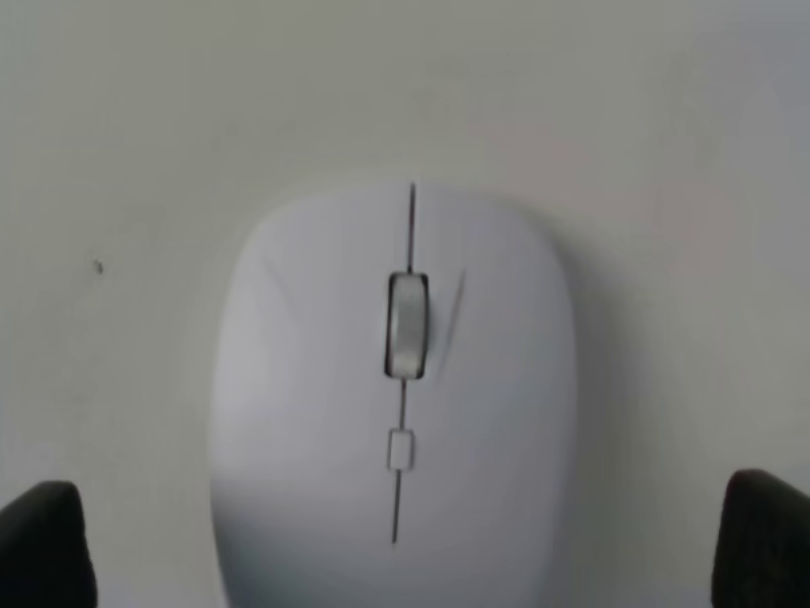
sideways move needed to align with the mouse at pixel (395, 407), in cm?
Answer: Left 0.2 centimetres
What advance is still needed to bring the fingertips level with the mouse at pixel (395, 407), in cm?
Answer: 1.7 centimetres
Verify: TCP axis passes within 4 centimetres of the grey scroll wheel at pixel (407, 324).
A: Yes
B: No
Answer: A
